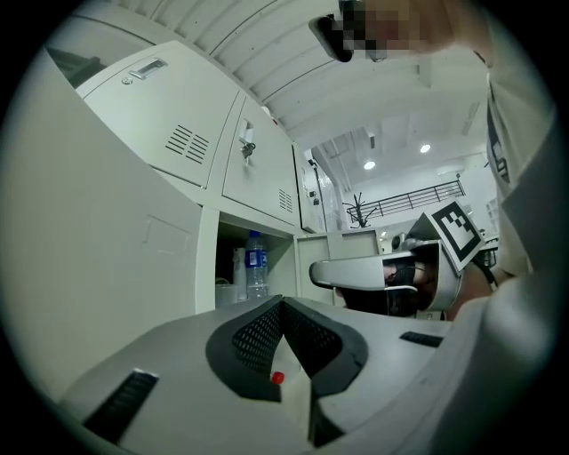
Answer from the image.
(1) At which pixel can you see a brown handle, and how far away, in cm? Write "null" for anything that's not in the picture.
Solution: null
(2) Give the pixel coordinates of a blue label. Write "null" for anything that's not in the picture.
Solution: 256,266
